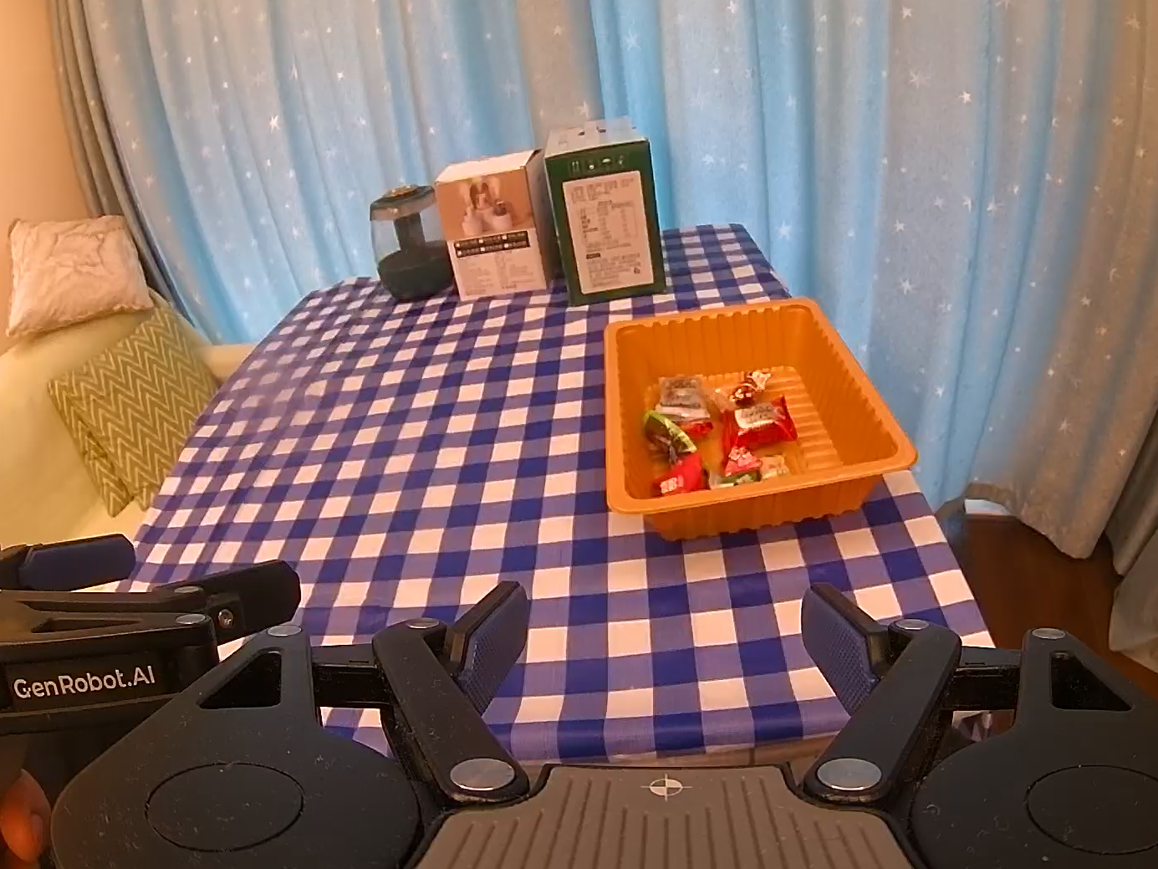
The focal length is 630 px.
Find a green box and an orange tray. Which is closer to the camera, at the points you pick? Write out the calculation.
Green box: at (599, 165), depth ≈ 68.8 cm
Orange tray: at (849, 441), depth ≈ 49.8 cm
Depths: 49.8 < 68.8
Answer: orange tray
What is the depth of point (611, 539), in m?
0.470
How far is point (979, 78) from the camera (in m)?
0.768
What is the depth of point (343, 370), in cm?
73.5
